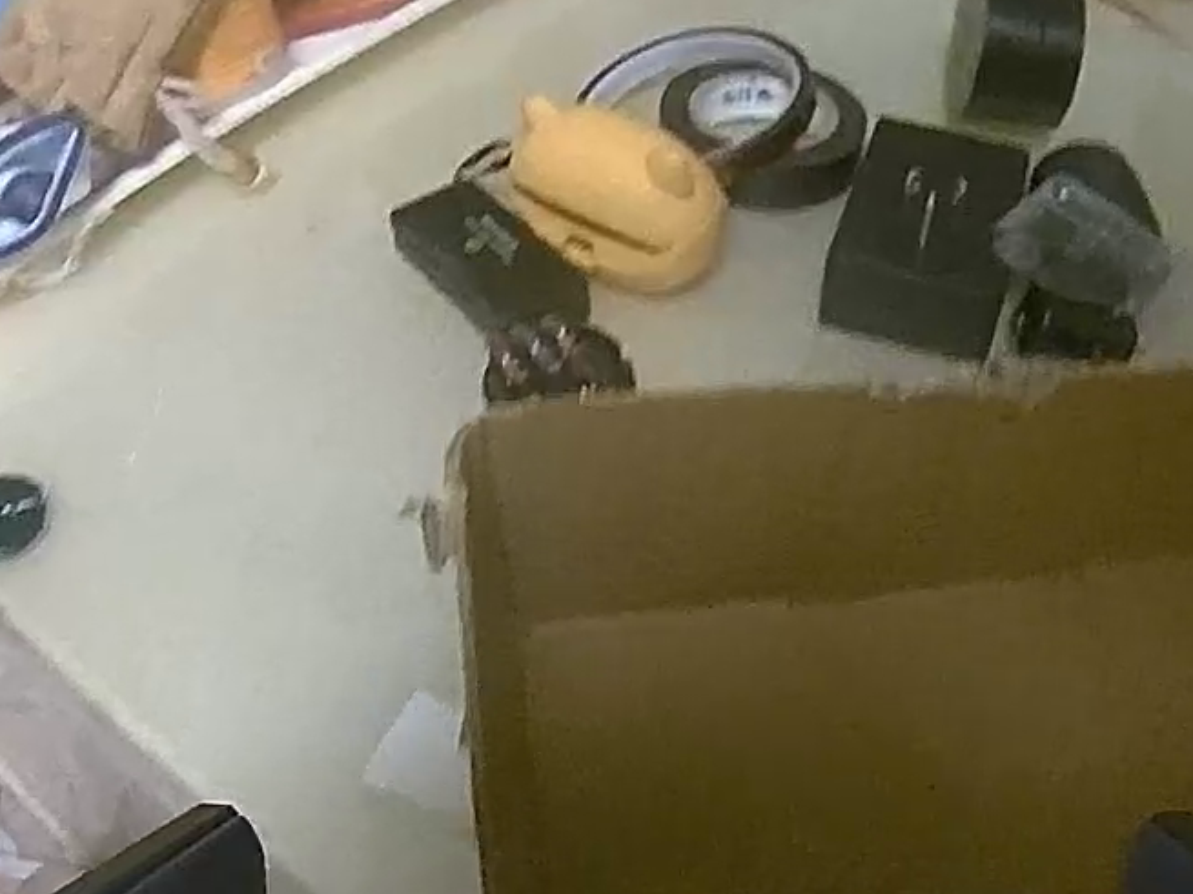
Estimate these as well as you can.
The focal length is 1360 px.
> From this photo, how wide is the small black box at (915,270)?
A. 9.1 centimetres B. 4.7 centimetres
B
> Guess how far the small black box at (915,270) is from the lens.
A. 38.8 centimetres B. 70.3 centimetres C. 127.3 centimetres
A
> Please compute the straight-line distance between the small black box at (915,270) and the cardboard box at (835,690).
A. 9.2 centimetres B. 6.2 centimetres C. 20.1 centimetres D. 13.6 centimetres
D
